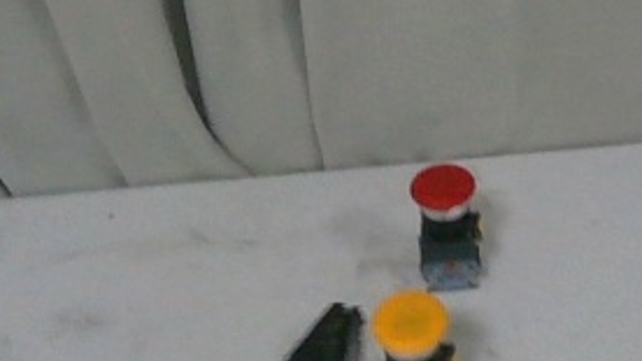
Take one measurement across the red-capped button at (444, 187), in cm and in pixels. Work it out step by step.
Physical size ≈ 3.4 cm
Endpoints: (413, 195), (472, 181)
Size in pixels = √((472 − 413)² + (195 − 181)²) = 61 px
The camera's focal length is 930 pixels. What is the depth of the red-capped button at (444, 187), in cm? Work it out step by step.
Distance from the camera = focal length × physical size ÷ size in pixels = 930 × 3.4 ÷ 61 = 51.8 cm
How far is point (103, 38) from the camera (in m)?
0.548
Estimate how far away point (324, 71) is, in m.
0.581
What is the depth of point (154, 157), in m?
0.631
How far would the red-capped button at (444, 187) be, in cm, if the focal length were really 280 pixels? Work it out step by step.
Distance from the camera = focal length × physical size ÷ size in pixels = 280 × 3.4 ÷ 61 = 15.6 cm
